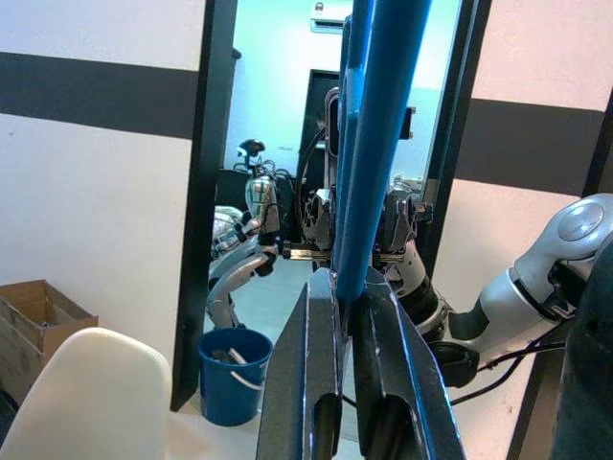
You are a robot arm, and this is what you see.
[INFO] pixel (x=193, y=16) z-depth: 40.9 inches
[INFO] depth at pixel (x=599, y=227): 11.8 inches
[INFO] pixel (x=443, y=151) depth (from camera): 41.1 inches
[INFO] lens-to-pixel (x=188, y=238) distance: 46.7 inches
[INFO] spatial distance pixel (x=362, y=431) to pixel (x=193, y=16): 46.7 inches
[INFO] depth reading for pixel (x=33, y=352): 40.2 inches
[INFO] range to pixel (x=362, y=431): 2.8 inches
